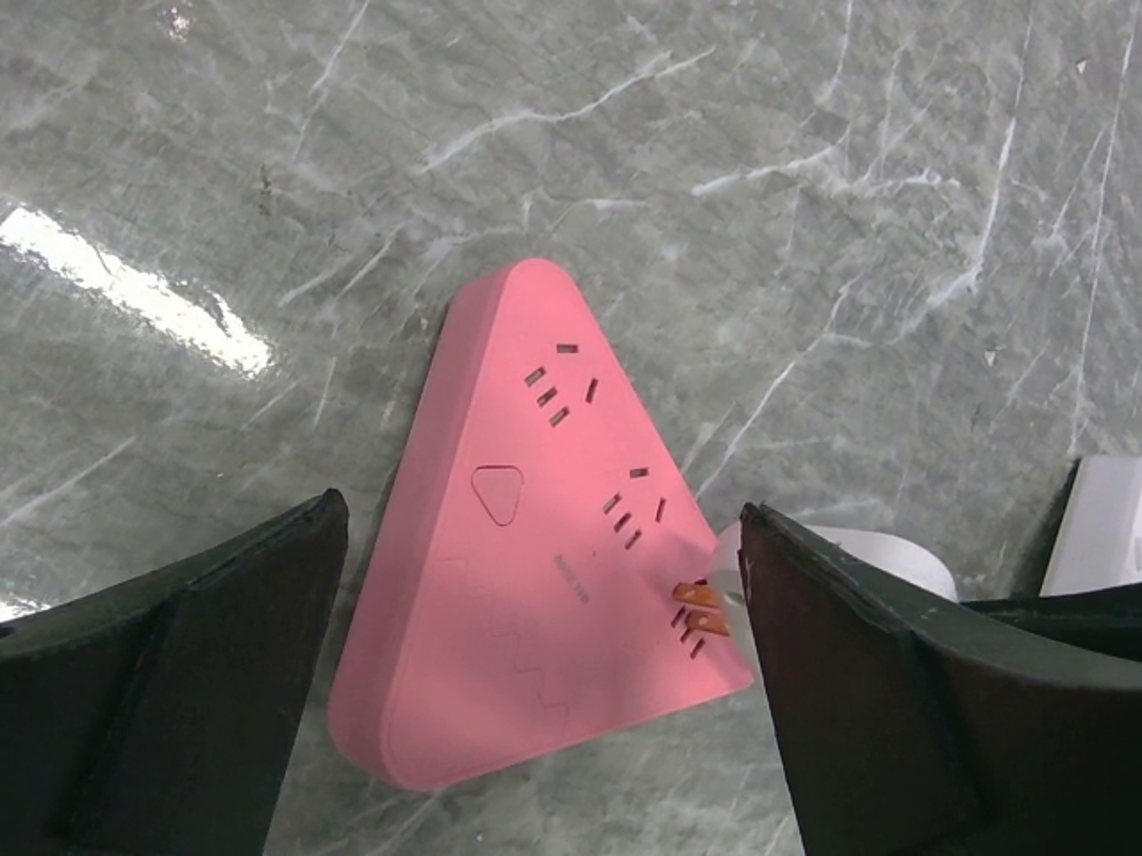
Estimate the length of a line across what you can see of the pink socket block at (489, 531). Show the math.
Actual span ≈ 10.7 cm
Edges: (433, 360), (561, 748)
Span in the image = √((561 - 433)² + (748 - 360)²) = 409 px
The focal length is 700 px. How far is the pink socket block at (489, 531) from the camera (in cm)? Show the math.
Distance from the camera = focal length × actual span / span in the image = 700 × 10.7 / 409 = 18.3 cm
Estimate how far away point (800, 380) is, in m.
0.28
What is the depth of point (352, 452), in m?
0.19
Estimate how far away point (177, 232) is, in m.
0.17
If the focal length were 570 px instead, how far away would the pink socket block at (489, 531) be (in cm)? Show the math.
Distance from the camera = focal length × actual span / span in the image = 570 × 10.7 / 409 = 14.9 cm
